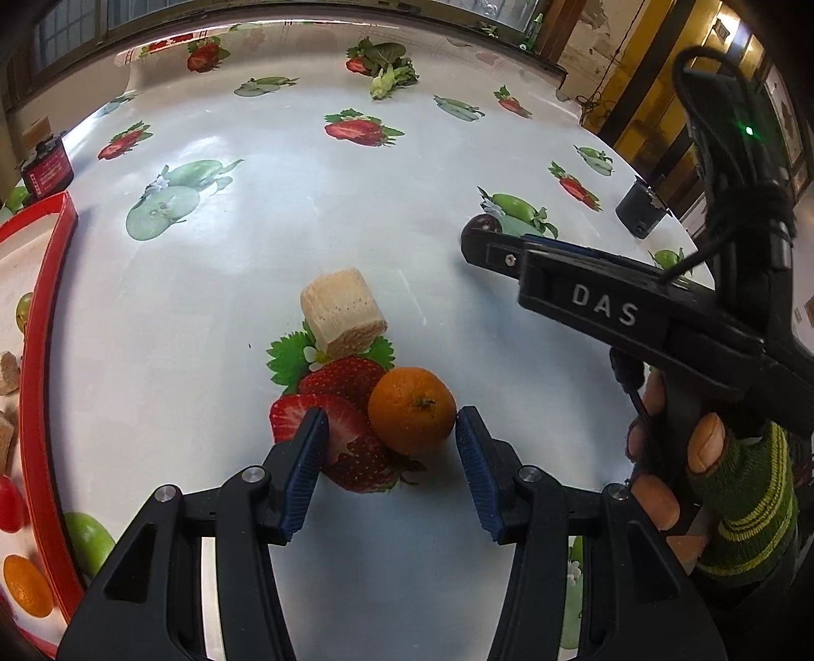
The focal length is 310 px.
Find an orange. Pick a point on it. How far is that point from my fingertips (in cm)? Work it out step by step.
Where the fingertips would meet: at (390, 414), depth ~ 13.1 cm
Orange: at (411, 409), depth ~ 10.9 cm
Ahead = object depth - fingertip depth = 10.9 - 13.1 = -2.2 cm
Right of the fingertips ~ 0.7 cm
Down from the fingertips ~ -0.8 cm
Distance = sqrt(ahead**2 + right**2 + down**2) = sqrt((-2.2)**2 + 0.7**2 + (-0.8)**2) = 2.4 cm
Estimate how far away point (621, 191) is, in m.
0.352
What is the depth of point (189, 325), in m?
0.131
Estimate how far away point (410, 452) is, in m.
0.115
